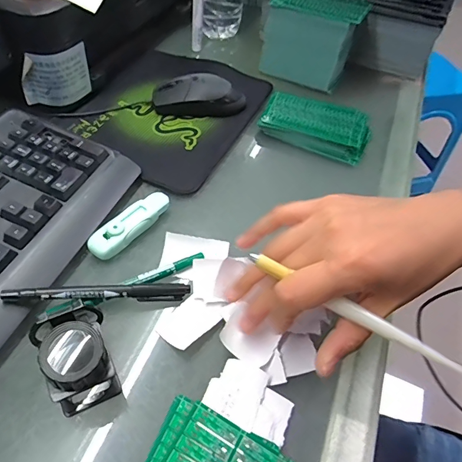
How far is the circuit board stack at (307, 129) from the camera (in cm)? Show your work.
Opposite edges: (266, 106), (368, 142)
Real span ≈ 12.8 cm
Apparent span = √((368 - 266)² + (142 - 106)²) = 108 px
Focal length ≈ 390 px
Depth = focal length × real span / apparent span = 390 × 12.8 / 108 = 46.2 cm
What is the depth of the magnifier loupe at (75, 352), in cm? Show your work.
Opposite edges: (61, 313), (93, 406)
Real span ≈ 6.4 cm
Apparent span = √((93 - 61)² + (406 - 313)²) = 98 px
Depth = focal length × real span / apparent span = 390 × 6.4 / 98 = 25.5 cm
